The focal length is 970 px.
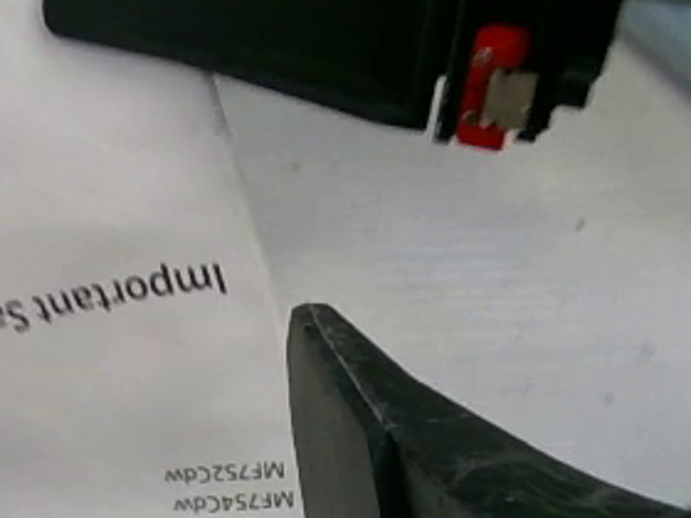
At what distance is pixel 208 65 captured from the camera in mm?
180

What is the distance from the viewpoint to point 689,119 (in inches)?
13.73

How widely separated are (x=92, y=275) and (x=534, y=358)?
0.16m

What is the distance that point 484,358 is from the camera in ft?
1.06

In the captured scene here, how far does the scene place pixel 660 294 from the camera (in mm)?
339

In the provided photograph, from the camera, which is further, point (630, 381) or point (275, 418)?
point (630, 381)

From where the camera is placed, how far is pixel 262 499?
224 millimetres

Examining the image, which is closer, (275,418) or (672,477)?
(275,418)

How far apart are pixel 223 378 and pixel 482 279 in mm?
131

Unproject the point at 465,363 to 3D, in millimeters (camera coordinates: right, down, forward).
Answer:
(36, 33, 321)

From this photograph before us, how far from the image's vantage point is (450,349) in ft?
1.05

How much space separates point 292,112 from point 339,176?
0.085 feet

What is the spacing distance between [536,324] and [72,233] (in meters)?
0.17

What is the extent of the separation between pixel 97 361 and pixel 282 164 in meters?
0.12

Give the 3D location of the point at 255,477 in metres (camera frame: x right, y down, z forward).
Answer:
(-0.021, 0.050, 0.223)

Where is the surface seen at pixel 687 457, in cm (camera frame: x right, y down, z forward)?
(10.6, 6.2, 33.4)

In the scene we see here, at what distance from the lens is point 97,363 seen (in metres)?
0.22

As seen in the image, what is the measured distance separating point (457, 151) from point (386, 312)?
2.30 inches

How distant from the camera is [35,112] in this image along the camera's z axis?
20.0cm

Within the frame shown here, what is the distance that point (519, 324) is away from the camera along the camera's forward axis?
32.7cm
